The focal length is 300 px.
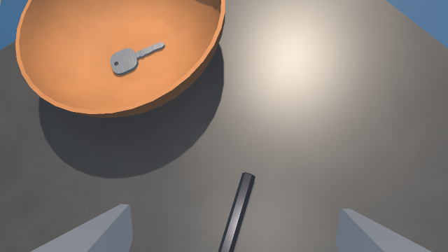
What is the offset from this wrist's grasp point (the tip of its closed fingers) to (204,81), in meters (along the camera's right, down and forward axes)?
(-0.021, -0.077, 0.133)

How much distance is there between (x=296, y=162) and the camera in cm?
22.0

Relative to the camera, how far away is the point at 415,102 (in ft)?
0.732

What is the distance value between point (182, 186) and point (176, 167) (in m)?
0.016

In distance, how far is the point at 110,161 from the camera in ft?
0.786

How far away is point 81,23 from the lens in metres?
0.273

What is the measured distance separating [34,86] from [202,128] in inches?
4.86

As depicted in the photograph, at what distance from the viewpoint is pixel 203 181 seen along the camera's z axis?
224 millimetres

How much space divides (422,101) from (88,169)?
26.1 centimetres

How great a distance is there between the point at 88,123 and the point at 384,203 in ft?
0.768

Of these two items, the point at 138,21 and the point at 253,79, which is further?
the point at 138,21

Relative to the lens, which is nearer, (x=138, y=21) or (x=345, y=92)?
(x=345, y=92)

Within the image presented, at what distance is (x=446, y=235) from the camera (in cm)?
19.1

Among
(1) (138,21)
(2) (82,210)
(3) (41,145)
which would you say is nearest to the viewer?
(2) (82,210)

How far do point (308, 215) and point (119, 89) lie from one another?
0.591ft

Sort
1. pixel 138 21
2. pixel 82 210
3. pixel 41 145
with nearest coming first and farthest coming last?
pixel 82 210, pixel 41 145, pixel 138 21

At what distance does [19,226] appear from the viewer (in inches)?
9.10

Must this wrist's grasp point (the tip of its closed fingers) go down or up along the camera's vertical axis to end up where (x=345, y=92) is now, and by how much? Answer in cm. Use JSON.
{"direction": "up", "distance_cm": 6.4}

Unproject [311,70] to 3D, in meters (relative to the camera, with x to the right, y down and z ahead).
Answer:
(0.071, -0.045, 0.244)

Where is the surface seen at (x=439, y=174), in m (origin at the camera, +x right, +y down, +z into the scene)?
(0.147, 0.033, 0.204)

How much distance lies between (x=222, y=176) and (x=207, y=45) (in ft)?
0.343

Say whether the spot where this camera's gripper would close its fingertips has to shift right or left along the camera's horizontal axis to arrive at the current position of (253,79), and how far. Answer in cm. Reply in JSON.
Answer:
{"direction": "right", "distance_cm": 2.0}

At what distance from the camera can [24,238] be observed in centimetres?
22.7

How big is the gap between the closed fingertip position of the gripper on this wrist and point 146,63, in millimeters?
186

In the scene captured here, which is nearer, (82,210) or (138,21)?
(82,210)

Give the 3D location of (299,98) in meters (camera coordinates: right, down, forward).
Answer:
(0.059, -0.022, 0.237)

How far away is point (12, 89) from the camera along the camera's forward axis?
0.277 m
